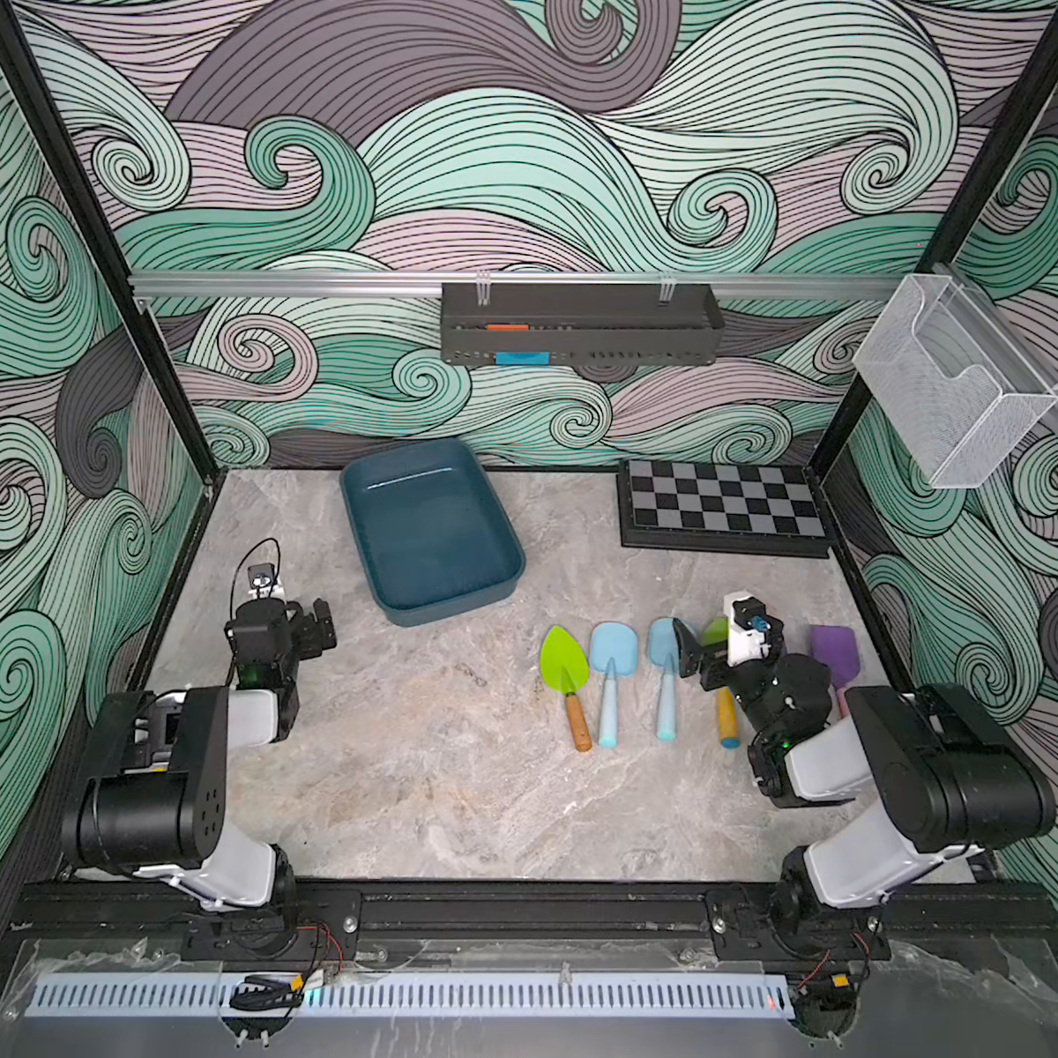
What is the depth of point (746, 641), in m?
0.799
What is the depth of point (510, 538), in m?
1.044
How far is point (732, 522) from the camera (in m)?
1.100
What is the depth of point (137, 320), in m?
0.998
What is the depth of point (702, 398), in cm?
116.5
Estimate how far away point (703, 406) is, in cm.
117.9
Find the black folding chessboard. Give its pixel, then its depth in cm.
(710, 507), 112.5 cm
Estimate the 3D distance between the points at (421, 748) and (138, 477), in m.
0.629
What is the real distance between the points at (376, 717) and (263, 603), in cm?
26.0
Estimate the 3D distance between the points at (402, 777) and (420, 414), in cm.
62.5
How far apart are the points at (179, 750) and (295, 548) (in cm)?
66.6
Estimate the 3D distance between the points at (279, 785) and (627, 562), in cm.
63.9
